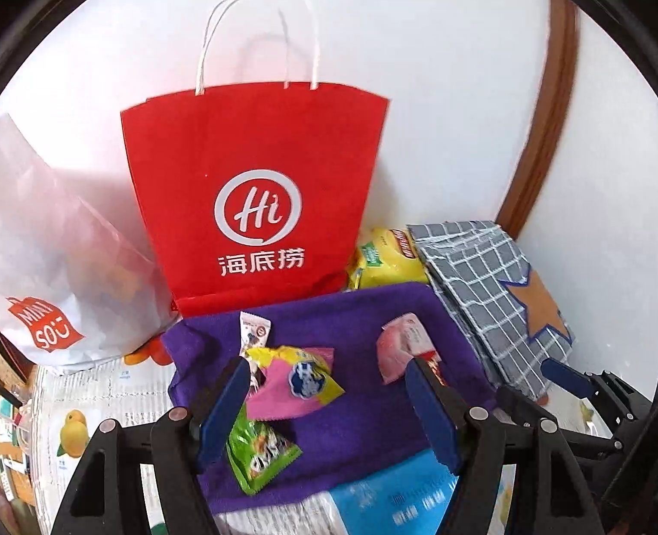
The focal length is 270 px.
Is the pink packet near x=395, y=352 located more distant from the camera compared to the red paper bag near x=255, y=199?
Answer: yes
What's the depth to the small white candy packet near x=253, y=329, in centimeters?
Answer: ~28 centimeters
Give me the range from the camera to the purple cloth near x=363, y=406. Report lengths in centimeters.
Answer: ~26 centimeters
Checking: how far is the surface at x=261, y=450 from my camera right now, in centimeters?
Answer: ~18 centimeters
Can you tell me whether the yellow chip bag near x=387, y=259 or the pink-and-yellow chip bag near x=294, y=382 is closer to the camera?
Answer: the pink-and-yellow chip bag
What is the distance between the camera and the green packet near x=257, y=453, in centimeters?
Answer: ~18 centimeters
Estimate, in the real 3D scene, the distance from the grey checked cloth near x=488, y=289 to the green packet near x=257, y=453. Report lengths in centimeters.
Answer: ~41 centimeters
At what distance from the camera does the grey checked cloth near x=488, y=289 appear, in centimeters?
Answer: ~39 centimeters
